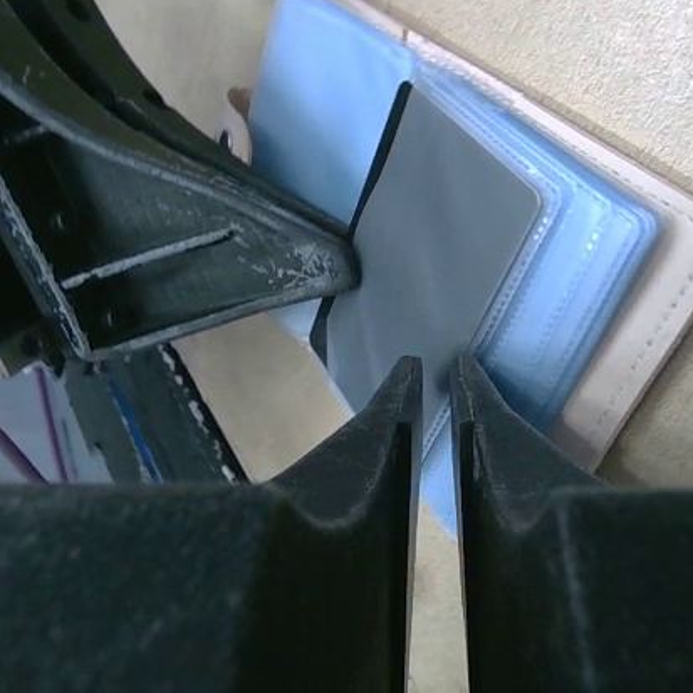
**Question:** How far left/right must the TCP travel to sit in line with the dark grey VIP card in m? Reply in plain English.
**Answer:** Relative to the jaws, the side-to-side position of the dark grey VIP card is 0.003 m to the right.

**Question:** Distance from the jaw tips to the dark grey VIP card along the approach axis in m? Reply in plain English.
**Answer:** The axial distance from the jaws to the dark grey VIP card is 0.026 m.

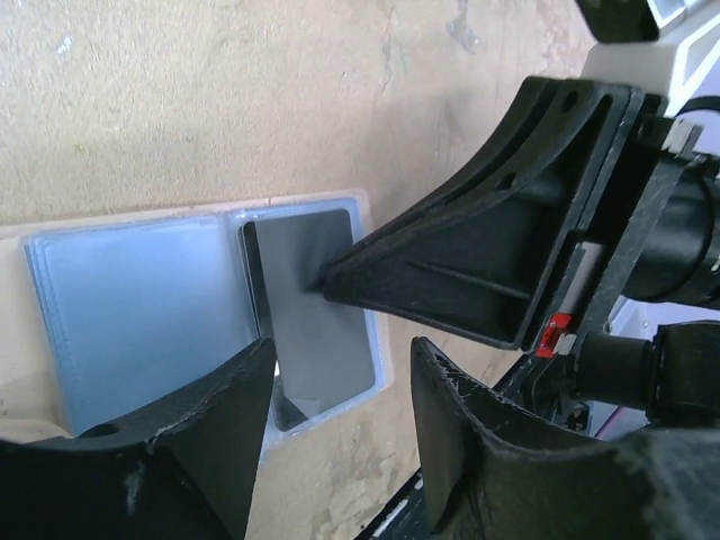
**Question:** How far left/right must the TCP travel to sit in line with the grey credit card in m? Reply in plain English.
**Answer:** Relative to the jaws, the side-to-side position of the grey credit card is 0.012 m to the left.

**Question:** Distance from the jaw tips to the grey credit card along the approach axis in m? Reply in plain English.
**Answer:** The axial distance from the jaws to the grey credit card is 0.026 m.

